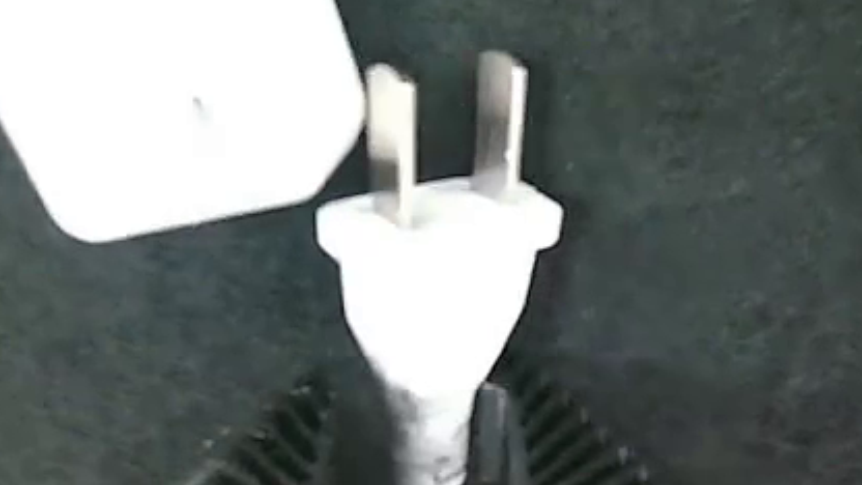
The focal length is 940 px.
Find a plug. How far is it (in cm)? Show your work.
Pixel: (432, 268)
Edge pixels: (343, 300), (555, 243)
Size in the image = √((555 - 343)² + (300 - 243)²) = 220 px
Actual size ≈ 2.4 cm
Distance from the camera = focal length × actual size / size in the image = 940 × 2.4 / 220 = 10.3 cm
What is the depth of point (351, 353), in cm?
11.8
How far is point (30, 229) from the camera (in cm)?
11.4
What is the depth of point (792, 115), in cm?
9.8
